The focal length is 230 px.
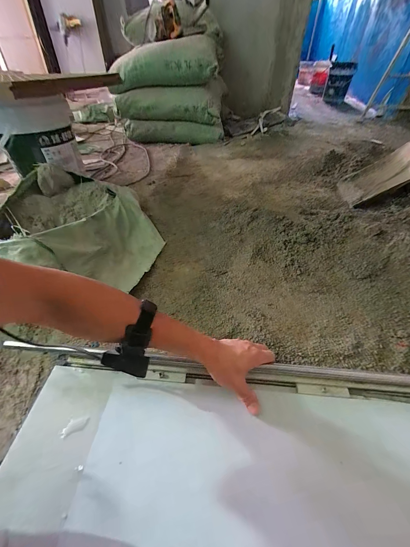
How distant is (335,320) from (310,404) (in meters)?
0.213

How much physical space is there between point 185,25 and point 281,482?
78.49 inches

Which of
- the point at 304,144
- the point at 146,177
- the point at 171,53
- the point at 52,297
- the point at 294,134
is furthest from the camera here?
the point at 294,134

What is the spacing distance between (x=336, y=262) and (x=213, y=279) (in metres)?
0.332

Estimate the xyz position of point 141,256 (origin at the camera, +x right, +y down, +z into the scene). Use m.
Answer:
(-0.210, -0.055, 0.752)

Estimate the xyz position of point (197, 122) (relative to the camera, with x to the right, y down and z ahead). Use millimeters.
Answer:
(-48, -958, 1450)

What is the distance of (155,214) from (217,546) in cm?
90.3

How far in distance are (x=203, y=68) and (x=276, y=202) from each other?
34.92 inches

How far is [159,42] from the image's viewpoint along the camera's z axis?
4.314 ft

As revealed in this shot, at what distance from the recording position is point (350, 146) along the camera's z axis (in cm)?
154.8

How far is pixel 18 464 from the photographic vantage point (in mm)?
347

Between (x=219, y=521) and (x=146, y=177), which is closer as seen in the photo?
(x=219, y=521)

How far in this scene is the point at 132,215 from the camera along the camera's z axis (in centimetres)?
83.2

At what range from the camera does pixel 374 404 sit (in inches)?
15.94

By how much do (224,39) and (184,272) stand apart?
69.84 inches

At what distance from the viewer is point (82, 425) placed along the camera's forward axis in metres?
0.377

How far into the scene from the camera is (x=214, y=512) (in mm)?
304

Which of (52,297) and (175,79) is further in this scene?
(175,79)

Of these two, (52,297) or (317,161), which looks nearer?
(52,297)

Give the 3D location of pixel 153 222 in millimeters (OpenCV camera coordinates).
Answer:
(-200, -196, 880)

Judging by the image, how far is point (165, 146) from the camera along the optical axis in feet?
4.817

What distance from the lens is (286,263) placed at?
0.631 metres

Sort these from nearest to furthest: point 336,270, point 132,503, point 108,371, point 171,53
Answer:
1. point 132,503
2. point 108,371
3. point 336,270
4. point 171,53
